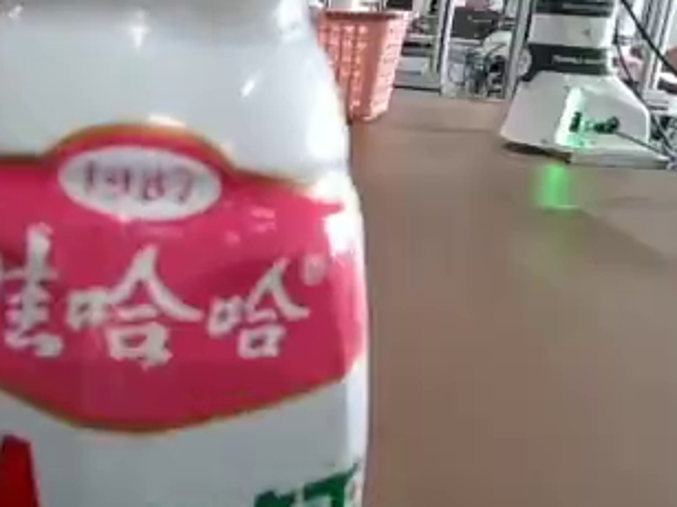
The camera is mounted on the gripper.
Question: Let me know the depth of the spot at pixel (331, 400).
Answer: about 92 millimetres

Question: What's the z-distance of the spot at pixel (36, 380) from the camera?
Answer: about 77 millimetres

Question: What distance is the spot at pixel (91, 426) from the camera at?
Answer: about 78 millimetres

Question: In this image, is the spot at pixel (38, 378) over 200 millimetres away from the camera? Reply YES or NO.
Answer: NO

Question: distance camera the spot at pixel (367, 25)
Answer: about 1383 millimetres

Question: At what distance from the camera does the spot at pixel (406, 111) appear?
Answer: about 1574 millimetres

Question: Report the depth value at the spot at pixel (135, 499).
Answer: about 81 millimetres

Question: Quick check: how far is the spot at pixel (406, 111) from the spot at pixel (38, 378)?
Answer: about 1528 millimetres

